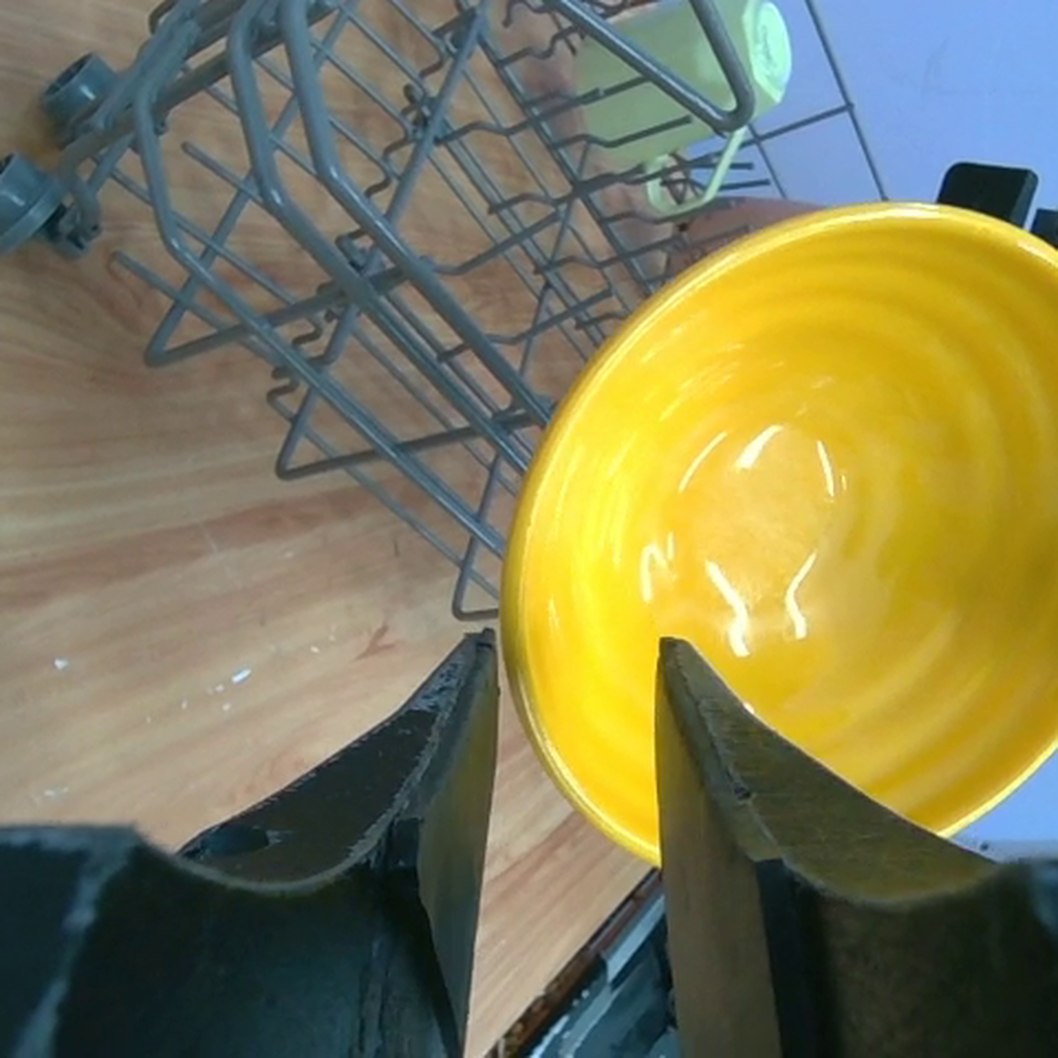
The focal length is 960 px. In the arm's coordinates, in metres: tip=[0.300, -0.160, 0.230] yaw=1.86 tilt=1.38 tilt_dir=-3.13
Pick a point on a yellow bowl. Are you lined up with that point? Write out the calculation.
Yellow bowl: pixel (845, 490)
Spot straight below the gripper: (535, 655)
Offset right in the image ≈ 0.057 m
Offset up in the image ≈ 0.040 m
Image right, in the arm's axes = (cos(yaw), sin(yaw)) = (cos(1.86), sin(1.86)) = (-0.285, 0.958)
Image up, in the arm's axes = (-sin(yaw), cos(yaw)) = (-0.958, -0.285)
Move = offset right × image right + offset up × image up = 0.057 × (-0.285, 0.958) + 0.040 × (-0.958, -0.285) = (-0.055, 0.043) m
New position = tip + move = (0.300, -0.160) + (-0.055, 0.043) = (0.245, -0.117) m
Distance to move = √((-0.055)² + 0.043²) = 0.070 m
Lined up (within 0.02 m)? 0.070 ≥ 0.02, so no
